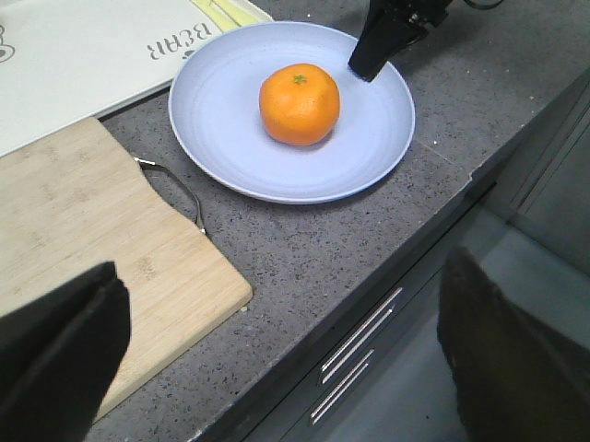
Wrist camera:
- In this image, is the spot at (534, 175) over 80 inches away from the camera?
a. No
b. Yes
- a. No
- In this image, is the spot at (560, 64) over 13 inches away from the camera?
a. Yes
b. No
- a. Yes
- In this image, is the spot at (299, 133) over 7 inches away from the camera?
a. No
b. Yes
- b. Yes
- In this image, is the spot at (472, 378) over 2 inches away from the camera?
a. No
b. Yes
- b. Yes
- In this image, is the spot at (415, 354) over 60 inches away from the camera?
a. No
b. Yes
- a. No
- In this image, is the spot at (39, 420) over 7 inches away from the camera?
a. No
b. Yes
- a. No
